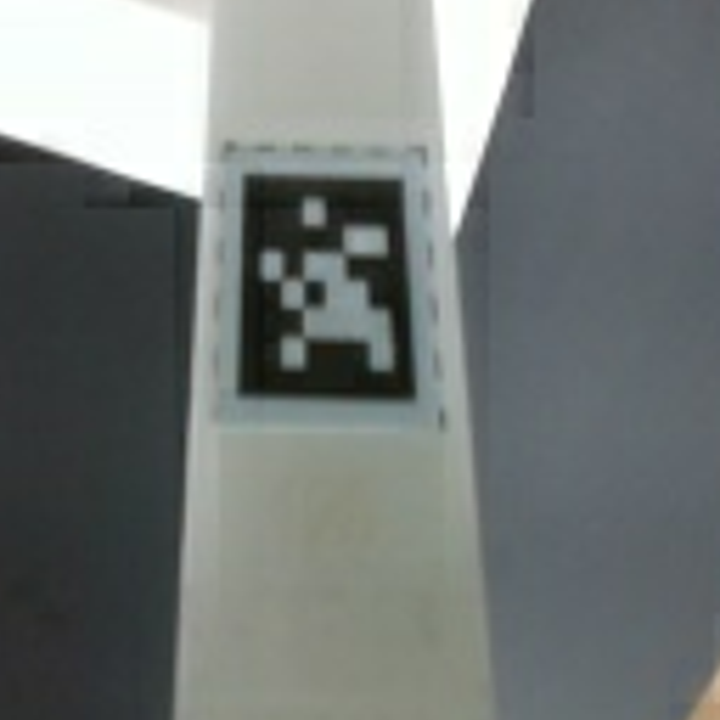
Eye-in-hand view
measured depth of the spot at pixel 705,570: 0.334 metres.
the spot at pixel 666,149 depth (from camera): 0.252 metres.
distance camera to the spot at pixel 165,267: 0.253 metres.
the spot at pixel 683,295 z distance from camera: 0.276 metres.
